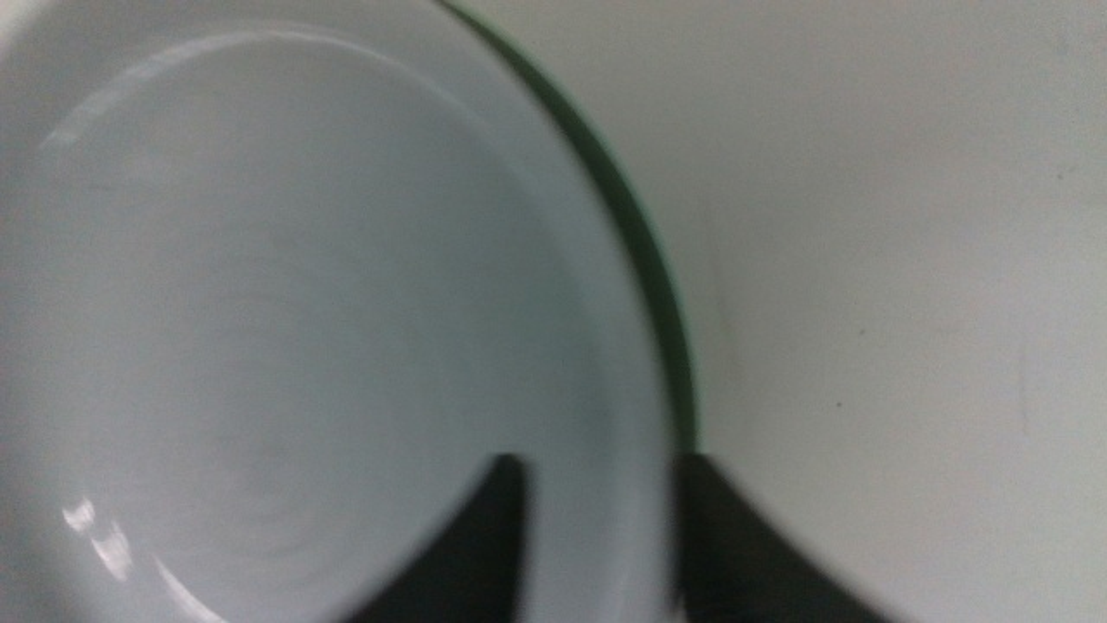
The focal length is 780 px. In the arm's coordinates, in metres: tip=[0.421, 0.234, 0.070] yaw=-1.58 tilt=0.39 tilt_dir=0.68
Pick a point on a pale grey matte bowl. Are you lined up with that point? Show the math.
Pale grey matte bowl: pixel (89, 520)
Going straight down, the gripper lands at: (648, 440)
Error right in the picture ≈ -0.133 m
Error up in the picture ≈ -0.024 m
Picture right, in the arm's axes = (cos(yaw), sin(yaw)) = (cos(-1.58), sin(-1.58)) = (-0.009, -1.000)
Picture up, in the arm's axes = (-sin(yaw), cos(yaw)) = (1.000, -0.009)
Move = error right × picture right + error up × picture up = -0.133 × (-0.009, -1.000) + (-0.024) × (1.000, -0.009) = (-0.023, 0.133) m
Target = tip + move = (0.421, 0.234) + (-0.023, 0.133) = (0.398, 0.367) m
Length of the move = √((-0.023)² + 0.133²) = 0.135 m
Lined up (within 0.02 m)? 0.135 ≥ 0.02, so no
